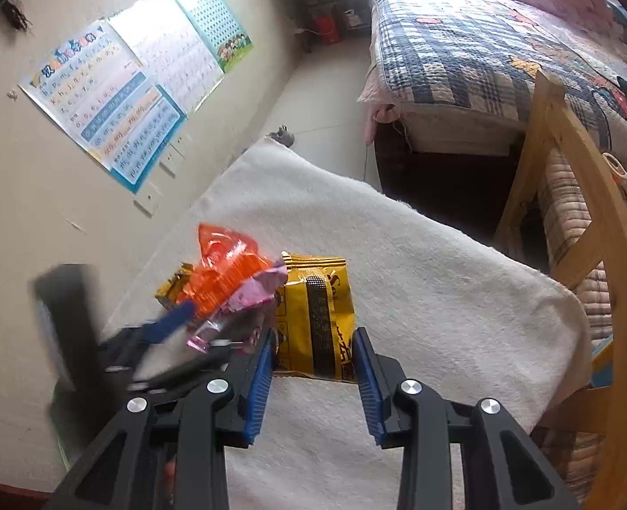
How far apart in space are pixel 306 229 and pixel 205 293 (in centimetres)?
13.7

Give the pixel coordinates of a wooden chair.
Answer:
[614, 244]

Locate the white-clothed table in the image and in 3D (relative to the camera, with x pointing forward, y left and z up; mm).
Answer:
(421, 259), at (252, -106, -3)

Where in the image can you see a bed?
(480,47)

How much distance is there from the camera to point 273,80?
146.9 centimetres

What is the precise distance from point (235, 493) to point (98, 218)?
77.6cm

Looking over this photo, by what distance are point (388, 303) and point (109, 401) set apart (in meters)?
0.232

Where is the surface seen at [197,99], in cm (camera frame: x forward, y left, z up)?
(93.6, 48.4, 66.1)

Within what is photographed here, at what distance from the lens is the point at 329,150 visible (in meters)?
1.090

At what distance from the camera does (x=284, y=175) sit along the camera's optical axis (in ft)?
1.255

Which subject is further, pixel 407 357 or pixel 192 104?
pixel 192 104

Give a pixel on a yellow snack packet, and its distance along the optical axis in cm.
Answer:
[315,311], 11.9 cm

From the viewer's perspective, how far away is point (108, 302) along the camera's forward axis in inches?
25.01

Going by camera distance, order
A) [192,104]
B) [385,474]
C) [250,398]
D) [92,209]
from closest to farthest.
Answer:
1. [250,398]
2. [385,474]
3. [92,209]
4. [192,104]

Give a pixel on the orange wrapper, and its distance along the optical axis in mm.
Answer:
(227,263), 293 mm

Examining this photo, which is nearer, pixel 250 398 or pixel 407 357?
pixel 250 398

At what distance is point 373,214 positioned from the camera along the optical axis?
29.7 cm

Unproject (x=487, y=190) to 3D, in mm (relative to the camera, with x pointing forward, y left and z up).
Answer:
(485, -371, 143)

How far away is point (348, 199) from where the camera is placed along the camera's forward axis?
1.047 feet

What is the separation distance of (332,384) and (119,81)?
40.36 inches

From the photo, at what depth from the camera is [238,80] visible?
116.3 centimetres

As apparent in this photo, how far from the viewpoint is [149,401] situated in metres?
0.062
